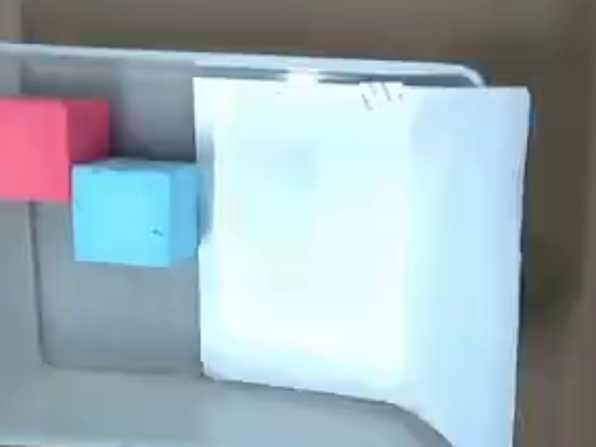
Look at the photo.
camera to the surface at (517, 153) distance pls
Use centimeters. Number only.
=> 38.8
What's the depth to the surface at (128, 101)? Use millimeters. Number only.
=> 576
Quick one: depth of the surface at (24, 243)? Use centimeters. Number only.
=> 60.2
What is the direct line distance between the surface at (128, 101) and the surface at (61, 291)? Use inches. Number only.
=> 5.8
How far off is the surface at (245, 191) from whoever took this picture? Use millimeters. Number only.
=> 570
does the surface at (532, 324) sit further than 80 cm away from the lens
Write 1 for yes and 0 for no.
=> 0
